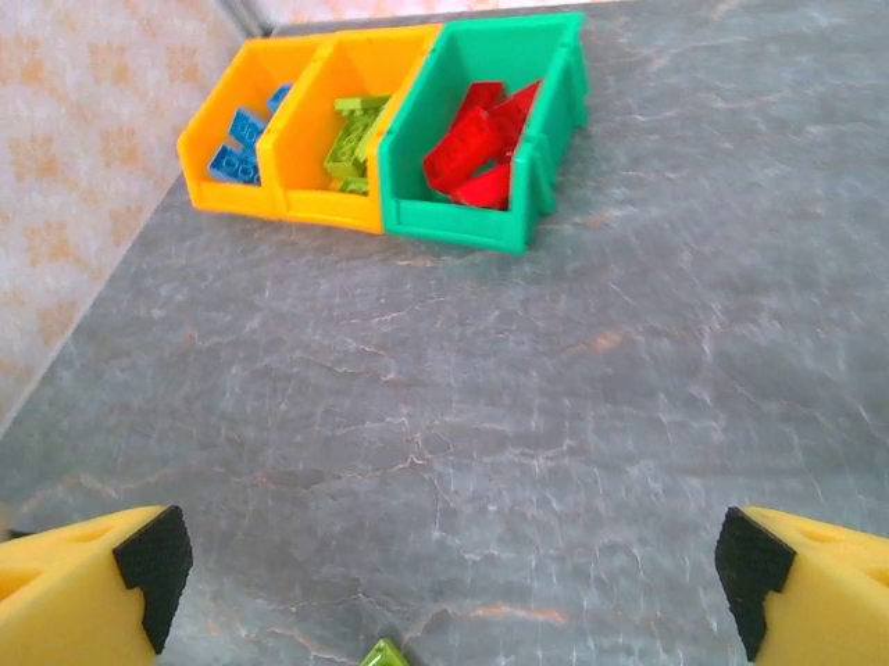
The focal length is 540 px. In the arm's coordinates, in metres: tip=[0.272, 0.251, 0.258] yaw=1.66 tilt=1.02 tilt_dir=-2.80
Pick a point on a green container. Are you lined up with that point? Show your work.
Green container: pixel (517, 52)
Going straight down, the gripper lands at: (619, 603)
Gap right in the image ≈ -0.013 m
Gap up in the image ≈ 0.398 m
Image right, in the arm's axes = (cos(yaw), sin(yaw)) = (cos(1.66), sin(1.66)) = (-0.089, 0.996)
Image up, in the arm's axes = (-sin(yaw), cos(yaw)) = (-0.996, -0.089)
Move = gap right · image right + gap up · image up = -0.013 · (-0.089, 0.996) + 0.398 · (-0.996, -0.089) = (-0.395, -0.048) m
Goal = tip + move = (0.272, 0.251) + (-0.395, -0.048) = (-0.123, 0.203) m
Length of the move = √((-0.395)² + (-0.048)²) = 0.398 m
Lined up (within 0.02 m)? 0.398 ≥ 0.02, so no
